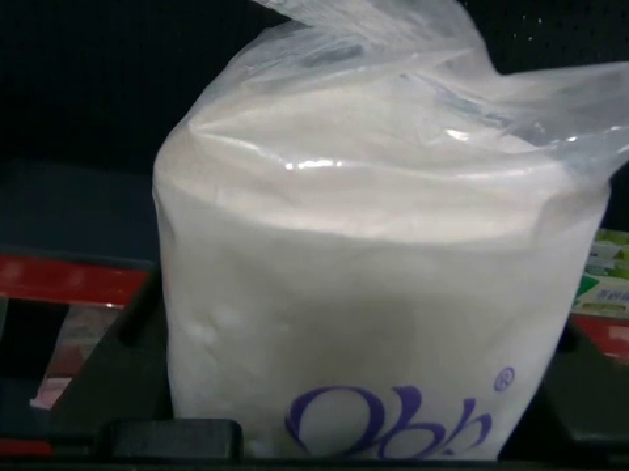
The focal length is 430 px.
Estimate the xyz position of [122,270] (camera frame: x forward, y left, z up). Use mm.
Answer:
(376, 171, -31)

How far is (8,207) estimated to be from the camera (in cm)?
40.0

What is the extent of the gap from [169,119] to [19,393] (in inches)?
20.25

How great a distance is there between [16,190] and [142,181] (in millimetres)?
121

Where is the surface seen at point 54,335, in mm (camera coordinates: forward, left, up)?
(726, 451, -174)

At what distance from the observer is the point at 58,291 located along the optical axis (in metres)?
0.368

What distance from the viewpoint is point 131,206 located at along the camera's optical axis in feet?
1.425

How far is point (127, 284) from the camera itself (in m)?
0.376

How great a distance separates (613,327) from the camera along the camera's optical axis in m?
0.464

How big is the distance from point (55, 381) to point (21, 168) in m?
0.376

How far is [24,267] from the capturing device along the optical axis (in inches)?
14.27

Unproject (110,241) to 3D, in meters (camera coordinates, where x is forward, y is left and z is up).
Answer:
(0.394, 0.190, -0.006)

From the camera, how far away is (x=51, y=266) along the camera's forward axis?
366 mm

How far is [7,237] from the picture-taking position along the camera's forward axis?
37.3cm

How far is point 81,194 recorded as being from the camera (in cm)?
43.3
